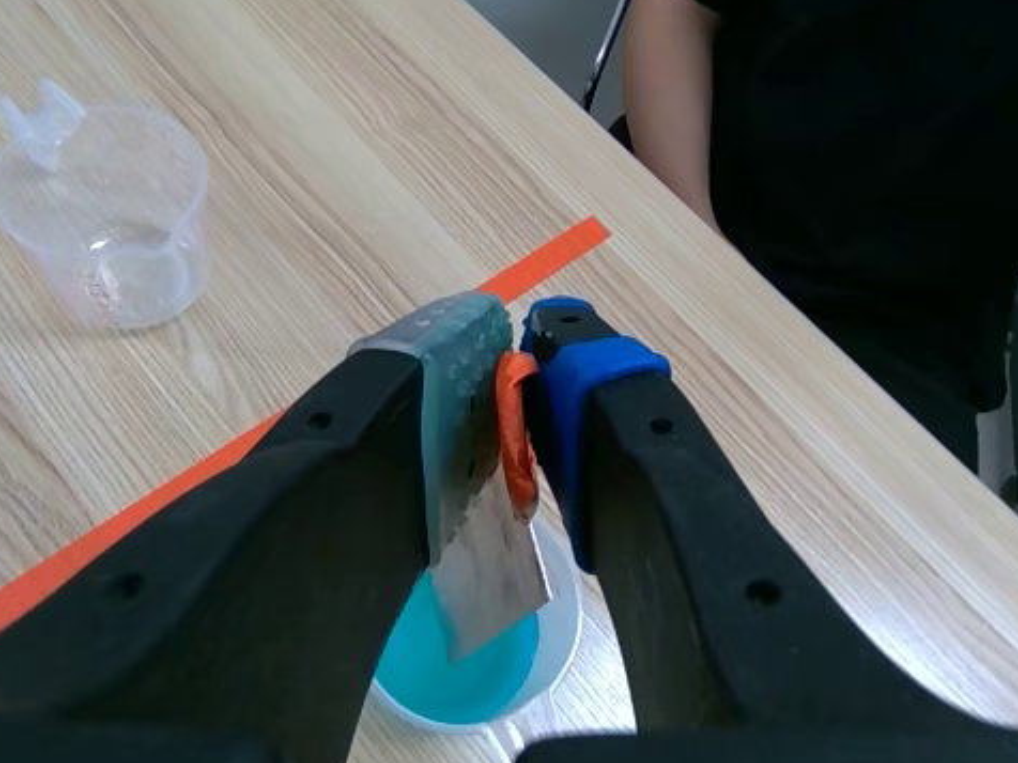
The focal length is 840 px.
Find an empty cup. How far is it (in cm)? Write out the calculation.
Location: (101, 210)
Edges: (95, 107), (95, 328)
Span in the image = 328 - 107 = 221 px
True span ~ 11.2 cm
Distance = focal length * true span / span in the image = 840 * 11.2 / 221 = 42.6 cm
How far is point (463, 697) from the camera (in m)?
0.376
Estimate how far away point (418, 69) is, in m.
0.594
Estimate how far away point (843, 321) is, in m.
0.742
